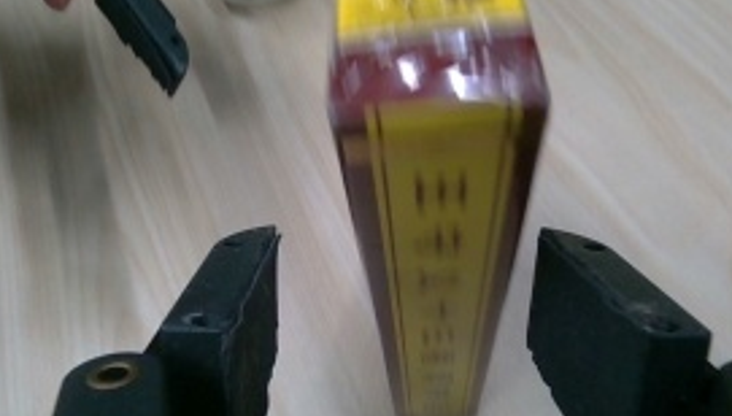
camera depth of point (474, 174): 0.077 m
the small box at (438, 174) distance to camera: 0.077 m
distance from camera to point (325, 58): 0.251 m
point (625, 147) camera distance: 0.206 m
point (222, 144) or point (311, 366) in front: point (311, 366)
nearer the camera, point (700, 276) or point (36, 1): point (700, 276)
